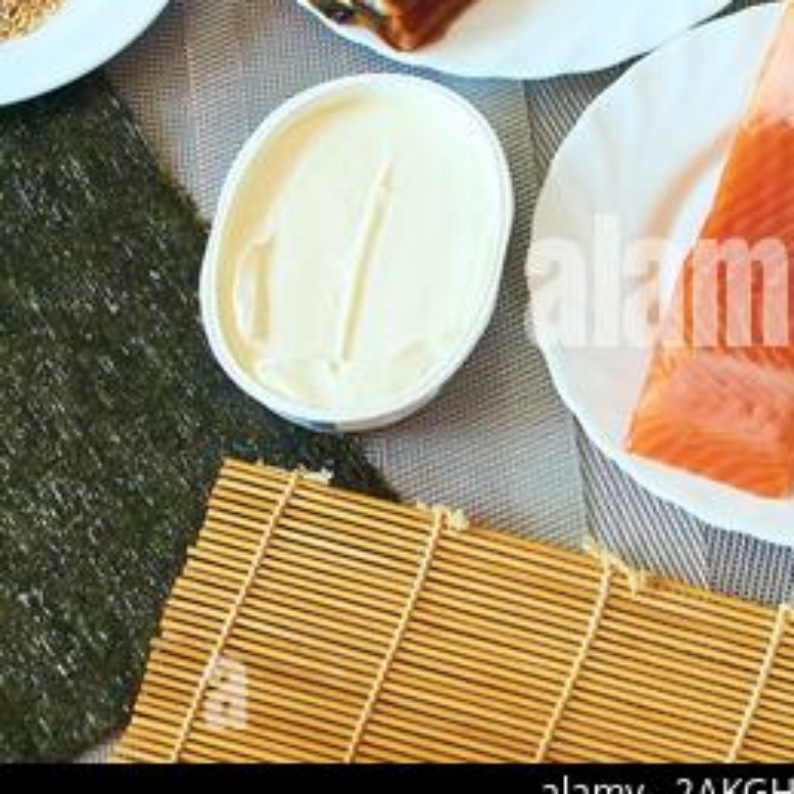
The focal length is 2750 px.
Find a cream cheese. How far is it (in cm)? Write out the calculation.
Pixel: (363, 246)
Opposite edges: (289, 400), (439, 90)
Size in pixels = √((439 - 289)² + (400 - 90)²) = 344 px
True size ≈ 10.3 cm
Depth = focal length · true size / size in pixels = 2750 · 10.3 / 344 = 82.3 cm
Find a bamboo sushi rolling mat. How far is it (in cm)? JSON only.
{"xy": [504, 654], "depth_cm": 77.8}
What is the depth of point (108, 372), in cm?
81.6
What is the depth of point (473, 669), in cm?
77.7
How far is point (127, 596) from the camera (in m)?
0.79
